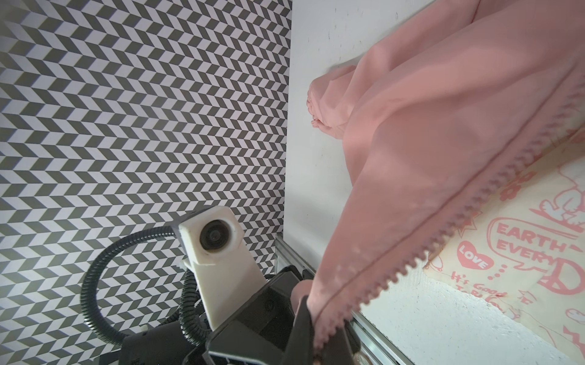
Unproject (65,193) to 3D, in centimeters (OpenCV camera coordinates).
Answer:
(-52.8, 0.9, 44.4)

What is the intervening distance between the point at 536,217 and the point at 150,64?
697 millimetres

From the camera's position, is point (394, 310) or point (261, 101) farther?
point (261, 101)

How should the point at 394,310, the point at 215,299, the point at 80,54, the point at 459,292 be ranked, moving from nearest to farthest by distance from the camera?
the point at 215,299, the point at 459,292, the point at 394,310, the point at 80,54

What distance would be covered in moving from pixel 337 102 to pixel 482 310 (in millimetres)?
322

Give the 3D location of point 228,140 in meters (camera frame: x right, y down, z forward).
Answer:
(-0.231, -0.133, 0.601)

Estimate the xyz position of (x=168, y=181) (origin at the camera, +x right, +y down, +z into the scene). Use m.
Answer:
(-0.367, -0.017, 0.541)

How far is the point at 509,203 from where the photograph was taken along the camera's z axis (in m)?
0.172

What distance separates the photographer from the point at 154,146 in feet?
1.669

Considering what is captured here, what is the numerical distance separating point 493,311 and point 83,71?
0.791 m

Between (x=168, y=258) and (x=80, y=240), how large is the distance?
18.3cm

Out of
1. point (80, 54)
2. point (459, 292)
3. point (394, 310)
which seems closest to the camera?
point (459, 292)

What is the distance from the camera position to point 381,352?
1.176ft

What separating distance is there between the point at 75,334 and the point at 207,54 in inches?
28.94

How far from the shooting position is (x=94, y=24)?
16.55 inches

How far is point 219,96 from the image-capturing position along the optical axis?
0.568 metres

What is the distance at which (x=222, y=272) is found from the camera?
158mm

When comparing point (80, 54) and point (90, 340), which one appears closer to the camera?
point (80, 54)

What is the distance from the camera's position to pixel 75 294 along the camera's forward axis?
48.4 cm

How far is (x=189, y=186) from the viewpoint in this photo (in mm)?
567

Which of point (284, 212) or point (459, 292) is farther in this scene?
point (284, 212)

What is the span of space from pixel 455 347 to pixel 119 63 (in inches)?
30.64

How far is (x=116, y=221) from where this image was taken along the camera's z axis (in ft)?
1.642
